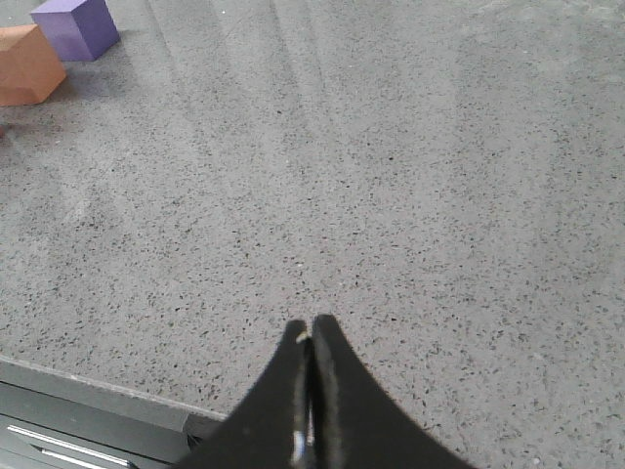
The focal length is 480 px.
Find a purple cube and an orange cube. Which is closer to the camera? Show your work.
Purple cube: pixel (79, 28), depth ≈ 56.0 cm
Orange cube: pixel (31, 67), depth ≈ 50.9 cm
Comparison: 50.9 < 56.0
Answer: orange cube
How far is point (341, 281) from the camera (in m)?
0.294
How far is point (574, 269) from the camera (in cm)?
27.7
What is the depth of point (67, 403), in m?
0.292
